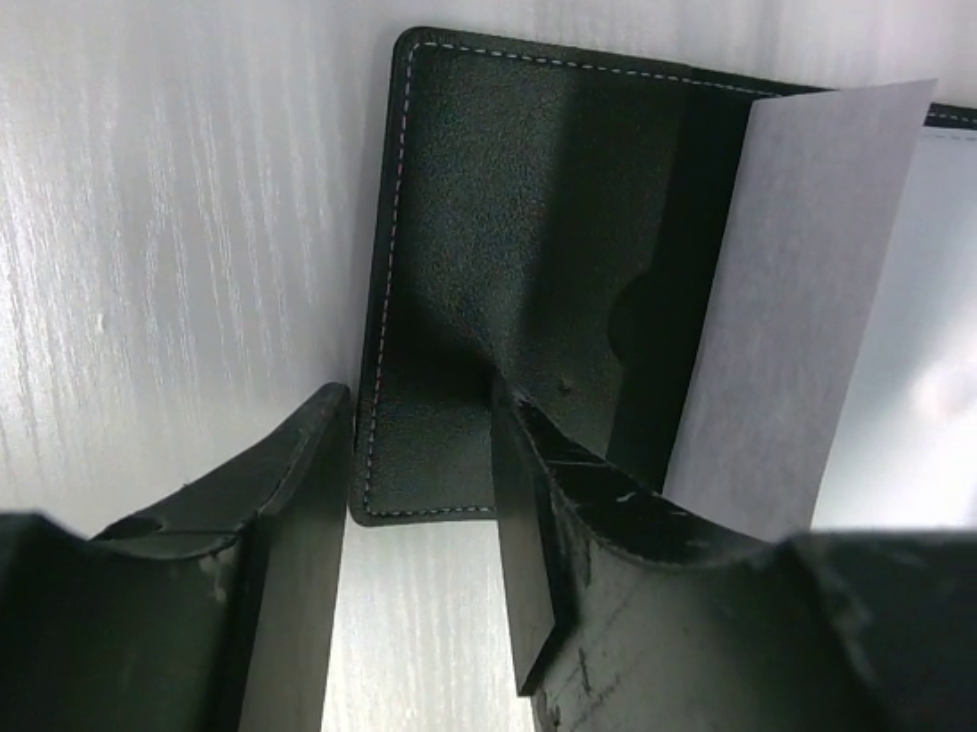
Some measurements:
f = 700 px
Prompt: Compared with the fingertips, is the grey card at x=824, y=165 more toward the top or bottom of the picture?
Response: Top

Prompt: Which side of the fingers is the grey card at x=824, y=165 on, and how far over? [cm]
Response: 7.3 centimeters to the right

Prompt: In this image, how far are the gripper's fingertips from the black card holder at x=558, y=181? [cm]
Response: About 5.4 centimeters

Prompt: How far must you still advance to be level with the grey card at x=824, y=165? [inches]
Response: About 0.8 inches

